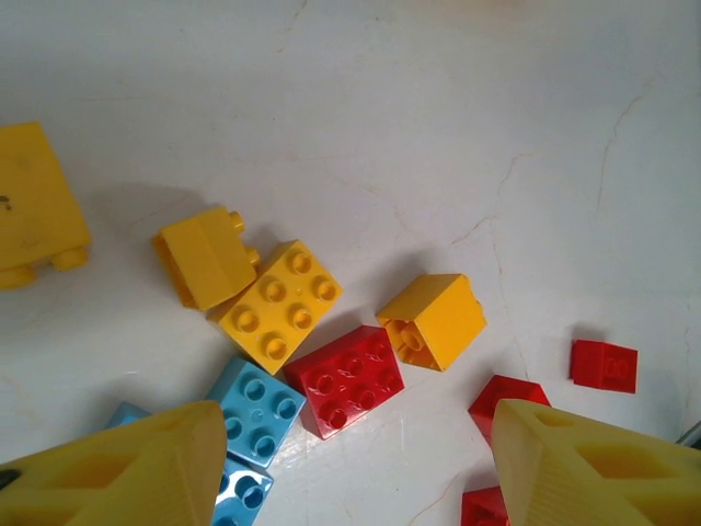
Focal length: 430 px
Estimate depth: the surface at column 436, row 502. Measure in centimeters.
roughly 23.8 cm
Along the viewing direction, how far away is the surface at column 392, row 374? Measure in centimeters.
roughly 20.0 cm
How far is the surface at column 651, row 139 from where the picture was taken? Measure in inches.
roughly 15.4 in
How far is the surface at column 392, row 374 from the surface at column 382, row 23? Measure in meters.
roughly 0.187 m
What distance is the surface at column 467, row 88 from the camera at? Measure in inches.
roughly 10.6 in
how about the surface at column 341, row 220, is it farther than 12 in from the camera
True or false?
false
